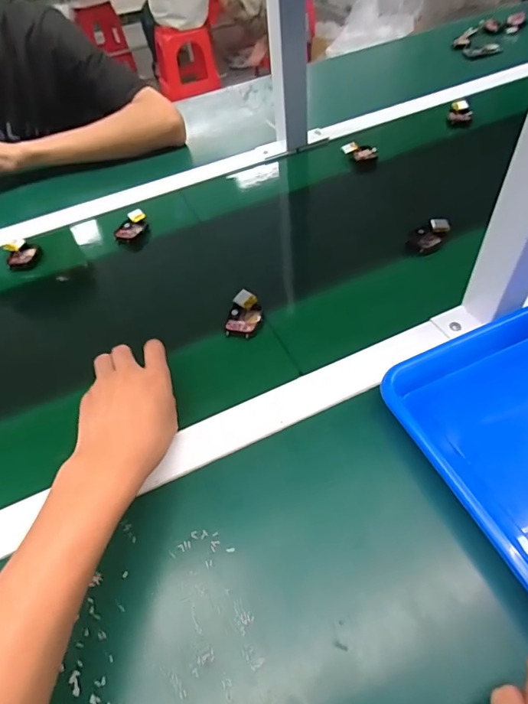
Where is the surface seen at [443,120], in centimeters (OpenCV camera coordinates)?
(30.4, -39.2, 74.4)

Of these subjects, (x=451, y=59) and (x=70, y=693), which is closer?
(x=70, y=693)

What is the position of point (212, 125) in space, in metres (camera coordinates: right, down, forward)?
(-0.095, -0.417, 0.808)

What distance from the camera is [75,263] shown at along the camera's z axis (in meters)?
1.01

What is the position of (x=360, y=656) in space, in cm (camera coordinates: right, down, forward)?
(6.2, 19.5, 28.1)

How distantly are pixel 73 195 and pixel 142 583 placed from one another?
696mm

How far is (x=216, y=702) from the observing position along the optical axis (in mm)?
273

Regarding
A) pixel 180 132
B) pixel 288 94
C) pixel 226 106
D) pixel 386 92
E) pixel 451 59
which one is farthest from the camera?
pixel 386 92

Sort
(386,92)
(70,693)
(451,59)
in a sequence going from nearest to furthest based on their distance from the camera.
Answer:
(70,693)
(451,59)
(386,92)

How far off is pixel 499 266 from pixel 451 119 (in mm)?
479

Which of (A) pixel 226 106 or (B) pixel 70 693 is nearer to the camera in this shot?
(B) pixel 70 693

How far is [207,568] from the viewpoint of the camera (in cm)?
32.1

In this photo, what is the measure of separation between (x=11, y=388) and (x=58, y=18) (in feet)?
2.54

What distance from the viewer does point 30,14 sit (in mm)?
767

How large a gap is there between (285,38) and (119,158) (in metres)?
0.34

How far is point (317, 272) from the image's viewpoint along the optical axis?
798mm

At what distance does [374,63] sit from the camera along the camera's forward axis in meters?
1.04

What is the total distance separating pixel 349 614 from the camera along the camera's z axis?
0.30 meters

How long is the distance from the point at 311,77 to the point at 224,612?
3.968ft

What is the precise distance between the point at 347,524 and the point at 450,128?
700mm

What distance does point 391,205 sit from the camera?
649 millimetres

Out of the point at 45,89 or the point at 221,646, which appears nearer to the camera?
the point at 221,646

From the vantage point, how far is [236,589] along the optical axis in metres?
0.31
